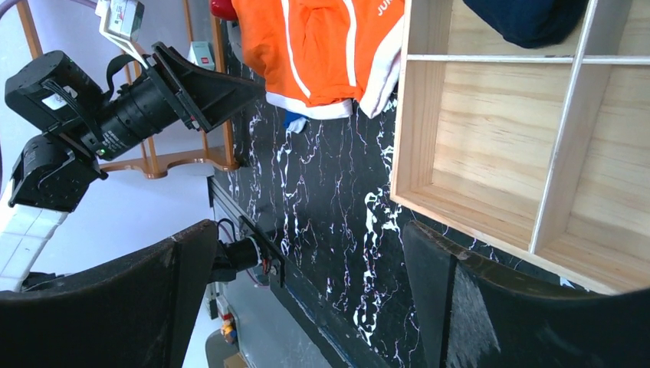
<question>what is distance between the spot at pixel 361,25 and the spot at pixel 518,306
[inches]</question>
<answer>11.6 inches</answer>
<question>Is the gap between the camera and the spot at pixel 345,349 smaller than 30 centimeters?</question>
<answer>No</answer>
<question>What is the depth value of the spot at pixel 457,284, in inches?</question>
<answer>3.5 inches</answer>
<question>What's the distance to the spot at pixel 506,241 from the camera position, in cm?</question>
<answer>20.7 centimeters</answer>
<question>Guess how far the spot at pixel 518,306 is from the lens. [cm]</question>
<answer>6.2 centimeters</answer>
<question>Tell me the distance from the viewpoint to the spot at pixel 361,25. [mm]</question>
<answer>301 millimeters</answer>
